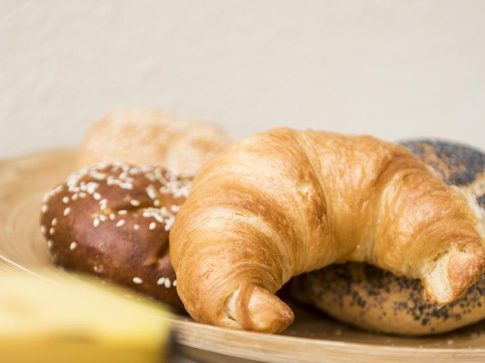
the croissant at (317,224) depth	0.386m
sensor-to-point (162,293) distance	0.406m
point (246,276) depth (from camera)	0.351m
